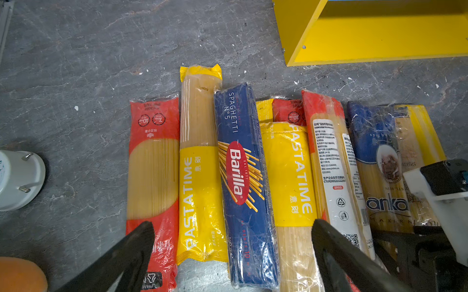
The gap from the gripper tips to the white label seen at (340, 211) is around 193mm.
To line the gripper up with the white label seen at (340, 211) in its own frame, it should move 143mm to the right and 91mm down.
